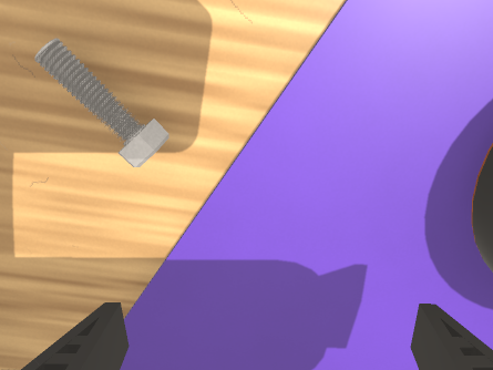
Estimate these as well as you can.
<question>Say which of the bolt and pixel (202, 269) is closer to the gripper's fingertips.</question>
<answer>pixel (202, 269)</answer>
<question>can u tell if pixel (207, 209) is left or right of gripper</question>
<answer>left</answer>
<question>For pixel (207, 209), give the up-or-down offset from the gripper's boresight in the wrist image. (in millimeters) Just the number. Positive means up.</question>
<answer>21</answer>
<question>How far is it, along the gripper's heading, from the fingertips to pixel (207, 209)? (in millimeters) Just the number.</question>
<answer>27</answer>
